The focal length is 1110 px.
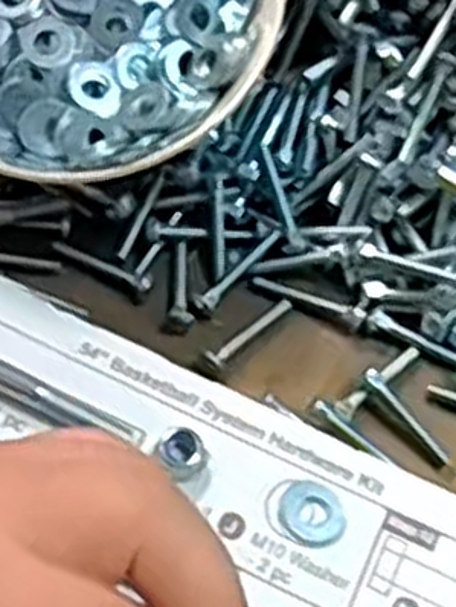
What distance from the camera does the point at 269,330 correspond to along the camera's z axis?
1.373 ft

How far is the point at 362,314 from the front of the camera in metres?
0.42

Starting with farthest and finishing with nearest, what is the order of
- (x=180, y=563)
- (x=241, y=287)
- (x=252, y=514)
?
(x=241, y=287) > (x=252, y=514) > (x=180, y=563)

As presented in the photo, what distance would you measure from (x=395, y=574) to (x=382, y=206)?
13.8cm

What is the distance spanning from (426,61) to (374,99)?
0.02 meters

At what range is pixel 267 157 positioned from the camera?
0.42 metres

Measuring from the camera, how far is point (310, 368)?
0.41 metres

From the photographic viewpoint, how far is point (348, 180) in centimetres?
42.8

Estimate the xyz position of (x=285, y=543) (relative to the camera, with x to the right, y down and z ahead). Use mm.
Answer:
(18, 77, 362)

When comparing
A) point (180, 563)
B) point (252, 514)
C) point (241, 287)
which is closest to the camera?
point (180, 563)

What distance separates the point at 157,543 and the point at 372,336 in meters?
0.23

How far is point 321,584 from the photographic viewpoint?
1.171 feet

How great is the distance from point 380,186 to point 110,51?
11.3 cm

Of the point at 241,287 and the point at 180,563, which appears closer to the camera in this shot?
the point at 180,563

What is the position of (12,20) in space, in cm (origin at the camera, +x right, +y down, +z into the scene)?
(-8.0, -10.5, 40.5)

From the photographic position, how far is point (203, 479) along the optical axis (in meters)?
0.37

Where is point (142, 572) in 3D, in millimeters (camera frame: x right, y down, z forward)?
(-16, 49, 202)

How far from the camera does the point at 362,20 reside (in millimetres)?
417

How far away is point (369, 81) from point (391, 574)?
0.18 metres

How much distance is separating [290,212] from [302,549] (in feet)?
0.43

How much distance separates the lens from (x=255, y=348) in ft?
1.36
